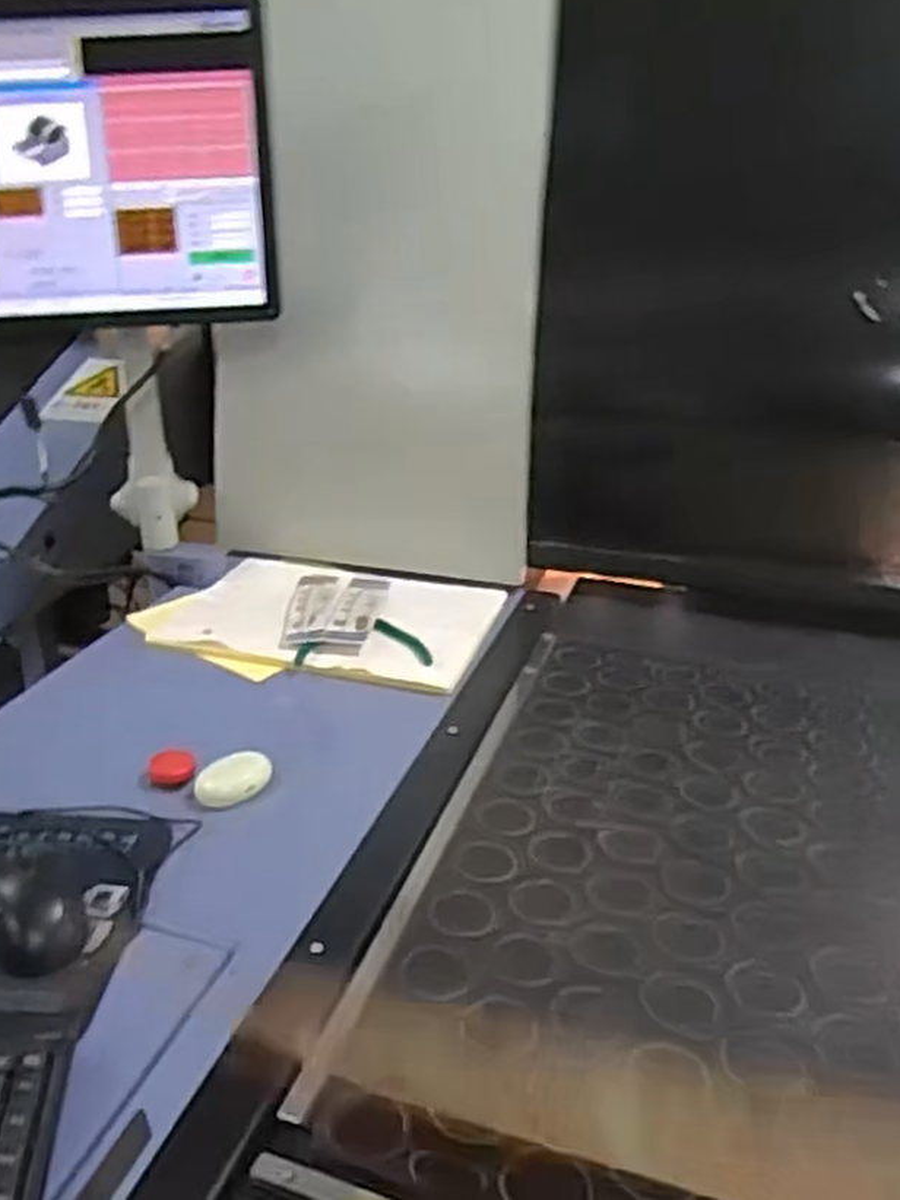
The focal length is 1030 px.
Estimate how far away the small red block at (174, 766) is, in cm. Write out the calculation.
Endpoints: (146, 769), (196, 769)
True size ≈ 4.2 cm
Apparent size = 196 − 146 = 50 px
Depth = focal length × true size / apparent size = 1030 × 4.2 / 50 = 86.5 cm
